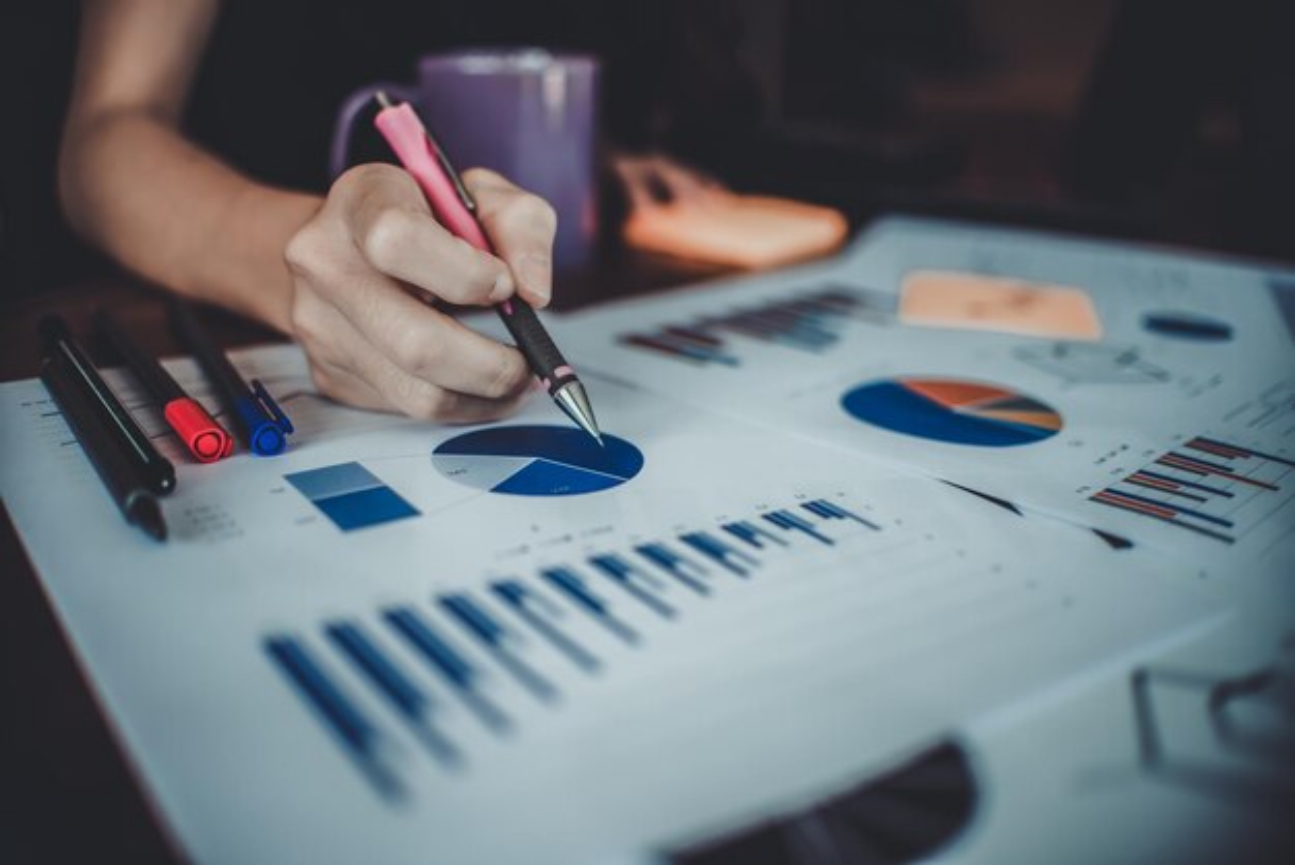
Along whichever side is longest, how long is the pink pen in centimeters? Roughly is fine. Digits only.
14
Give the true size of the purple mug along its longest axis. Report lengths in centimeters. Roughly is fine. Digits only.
12
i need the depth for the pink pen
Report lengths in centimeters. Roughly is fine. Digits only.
47
